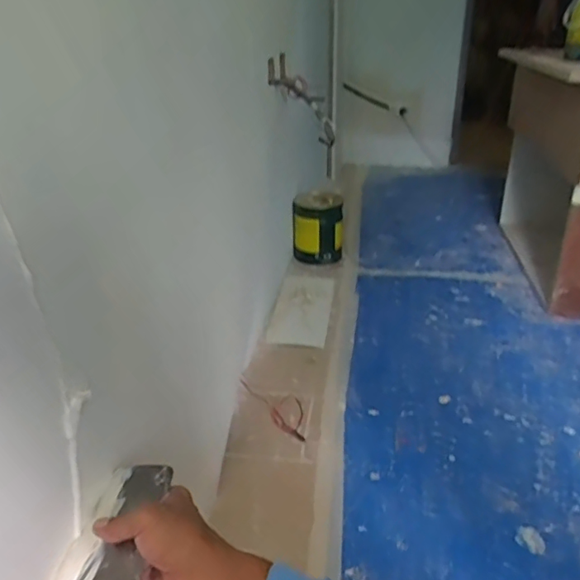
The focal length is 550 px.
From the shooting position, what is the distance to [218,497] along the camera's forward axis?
0.95m

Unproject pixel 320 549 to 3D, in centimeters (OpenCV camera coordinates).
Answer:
(4.9, 40.8, 86.9)

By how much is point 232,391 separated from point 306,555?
1.238 feet

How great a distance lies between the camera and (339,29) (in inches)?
105.52

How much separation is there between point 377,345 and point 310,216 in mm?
578

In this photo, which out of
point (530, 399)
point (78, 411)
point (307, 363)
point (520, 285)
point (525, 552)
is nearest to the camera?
point (78, 411)

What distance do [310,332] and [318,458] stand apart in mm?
467

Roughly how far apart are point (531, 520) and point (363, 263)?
3.462 ft

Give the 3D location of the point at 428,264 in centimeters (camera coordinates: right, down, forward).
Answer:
(48.0, -8.7, 191.6)

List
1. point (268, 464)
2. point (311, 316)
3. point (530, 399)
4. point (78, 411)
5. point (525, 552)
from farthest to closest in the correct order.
point (311, 316) → point (530, 399) → point (268, 464) → point (525, 552) → point (78, 411)

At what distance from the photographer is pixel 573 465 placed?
104.1 centimetres

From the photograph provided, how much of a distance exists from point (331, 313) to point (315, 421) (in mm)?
477

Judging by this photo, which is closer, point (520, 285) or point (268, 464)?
point (268, 464)

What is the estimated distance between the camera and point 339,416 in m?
1.16

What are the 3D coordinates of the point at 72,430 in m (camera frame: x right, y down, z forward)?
(-0.187, 0.121, 0.475)

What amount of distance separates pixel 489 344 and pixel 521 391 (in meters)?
0.18

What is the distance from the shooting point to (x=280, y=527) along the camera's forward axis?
0.90 m

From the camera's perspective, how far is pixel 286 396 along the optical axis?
1.20 m

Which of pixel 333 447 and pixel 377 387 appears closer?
pixel 333 447

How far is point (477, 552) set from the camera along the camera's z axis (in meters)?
0.85

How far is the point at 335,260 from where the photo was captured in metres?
1.94

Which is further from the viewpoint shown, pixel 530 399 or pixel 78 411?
pixel 530 399

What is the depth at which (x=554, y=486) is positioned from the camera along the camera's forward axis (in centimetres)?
97.8
